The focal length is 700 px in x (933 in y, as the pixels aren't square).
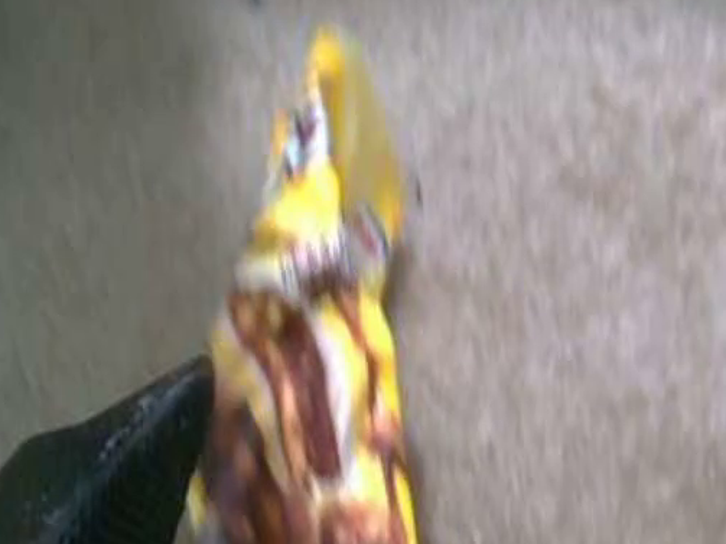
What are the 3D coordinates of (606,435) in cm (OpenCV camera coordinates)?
(8.0, 4.0, 22.0)

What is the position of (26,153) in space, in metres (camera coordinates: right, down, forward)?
(-0.133, -0.035, 0.304)

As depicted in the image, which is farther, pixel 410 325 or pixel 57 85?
pixel 57 85

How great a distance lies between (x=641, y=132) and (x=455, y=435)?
0.152 meters

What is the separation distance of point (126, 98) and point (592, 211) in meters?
0.199

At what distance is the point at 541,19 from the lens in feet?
1.139

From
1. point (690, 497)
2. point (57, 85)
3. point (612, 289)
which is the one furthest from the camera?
point (57, 85)

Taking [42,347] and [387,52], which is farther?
[387,52]

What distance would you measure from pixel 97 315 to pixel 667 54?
0.268 meters

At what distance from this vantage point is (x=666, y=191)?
28.5cm

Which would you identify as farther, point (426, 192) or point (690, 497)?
point (426, 192)

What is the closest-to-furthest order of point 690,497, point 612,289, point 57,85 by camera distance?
1. point 690,497
2. point 612,289
3. point 57,85

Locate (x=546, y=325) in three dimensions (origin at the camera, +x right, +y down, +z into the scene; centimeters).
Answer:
(6.7, 1.4, 24.9)

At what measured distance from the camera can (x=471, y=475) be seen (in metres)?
0.214

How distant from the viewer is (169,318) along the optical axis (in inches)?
9.99

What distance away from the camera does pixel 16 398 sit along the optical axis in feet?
0.791

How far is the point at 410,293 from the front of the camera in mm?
260

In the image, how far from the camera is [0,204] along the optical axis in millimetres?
289

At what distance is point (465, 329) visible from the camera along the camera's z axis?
249 mm

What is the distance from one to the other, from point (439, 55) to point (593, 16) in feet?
0.277

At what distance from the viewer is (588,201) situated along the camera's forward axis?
11.20 inches

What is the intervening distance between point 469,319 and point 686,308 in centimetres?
8.1

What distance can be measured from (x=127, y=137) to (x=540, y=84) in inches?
7.07
